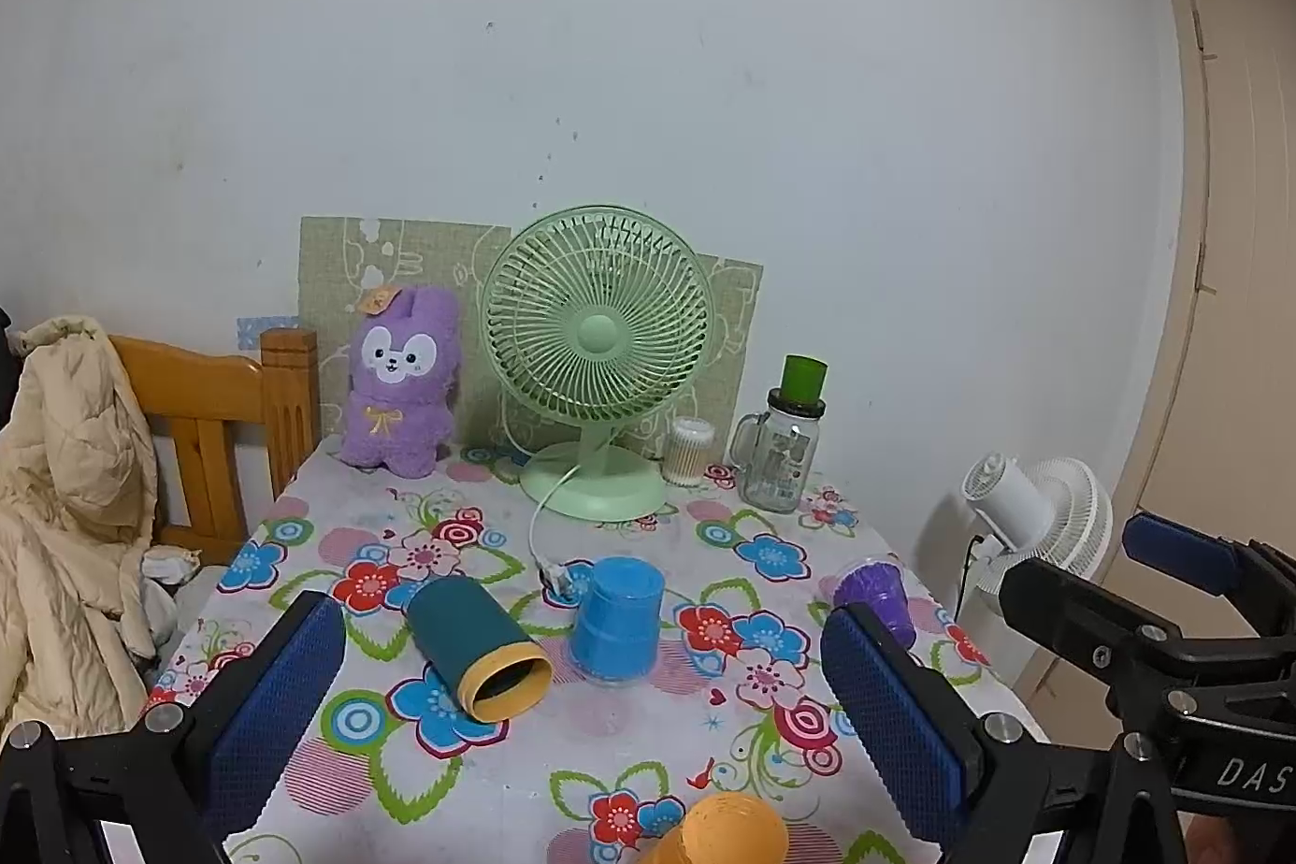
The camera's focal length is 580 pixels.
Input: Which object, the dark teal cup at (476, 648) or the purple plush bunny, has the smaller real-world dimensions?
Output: dark teal cup
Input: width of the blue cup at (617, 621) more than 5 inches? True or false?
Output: False
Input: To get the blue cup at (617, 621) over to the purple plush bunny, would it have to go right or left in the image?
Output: left
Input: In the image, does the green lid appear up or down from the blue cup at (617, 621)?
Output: up
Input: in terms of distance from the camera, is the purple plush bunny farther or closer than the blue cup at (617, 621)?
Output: farther
